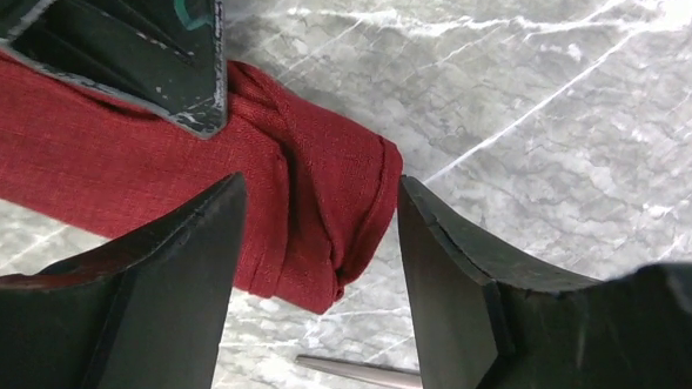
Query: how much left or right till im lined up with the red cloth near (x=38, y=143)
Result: 10.8 cm to the left.
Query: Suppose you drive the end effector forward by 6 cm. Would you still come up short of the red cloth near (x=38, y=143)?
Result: No.
